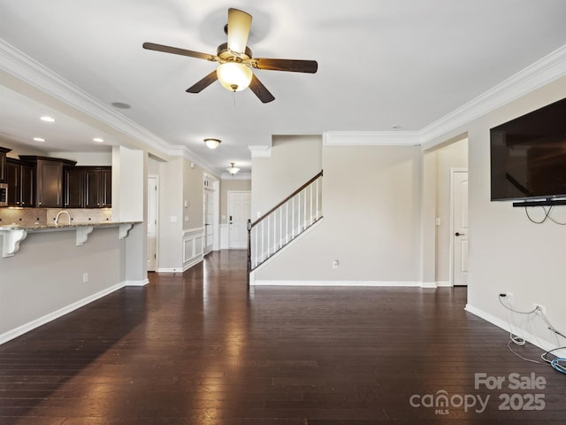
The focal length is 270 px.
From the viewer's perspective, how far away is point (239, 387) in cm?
201

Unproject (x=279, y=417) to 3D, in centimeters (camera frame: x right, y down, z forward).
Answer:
(-3, 132, 172)

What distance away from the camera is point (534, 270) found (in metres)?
2.72

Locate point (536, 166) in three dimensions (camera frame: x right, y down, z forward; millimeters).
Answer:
(2427, -445, 2562)

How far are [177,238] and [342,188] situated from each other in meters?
3.63

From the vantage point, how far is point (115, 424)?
1647 millimetres

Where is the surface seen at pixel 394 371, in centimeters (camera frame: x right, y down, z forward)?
(93, 132, 222)

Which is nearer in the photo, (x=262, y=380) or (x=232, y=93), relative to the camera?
(x=262, y=380)

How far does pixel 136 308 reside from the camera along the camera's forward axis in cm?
363

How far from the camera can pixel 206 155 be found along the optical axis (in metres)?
6.46

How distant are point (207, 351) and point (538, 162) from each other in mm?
3610

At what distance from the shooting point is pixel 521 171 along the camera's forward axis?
2.75 m

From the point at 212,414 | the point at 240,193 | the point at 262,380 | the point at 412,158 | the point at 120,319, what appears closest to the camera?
the point at 212,414

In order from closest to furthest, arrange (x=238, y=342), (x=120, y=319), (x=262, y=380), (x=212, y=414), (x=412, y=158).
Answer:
(x=212, y=414)
(x=262, y=380)
(x=238, y=342)
(x=120, y=319)
(x=412, y=158)

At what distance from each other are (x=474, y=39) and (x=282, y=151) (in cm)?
378

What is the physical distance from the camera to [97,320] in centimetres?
320

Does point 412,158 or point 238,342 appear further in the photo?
point 412,158

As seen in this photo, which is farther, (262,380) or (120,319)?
(120,319)

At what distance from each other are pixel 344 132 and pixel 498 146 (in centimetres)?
227

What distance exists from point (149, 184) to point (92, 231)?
2.16 m

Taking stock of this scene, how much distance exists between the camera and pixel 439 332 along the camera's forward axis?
2963mm

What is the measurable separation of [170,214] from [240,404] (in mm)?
4637

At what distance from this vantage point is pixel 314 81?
2.91 m
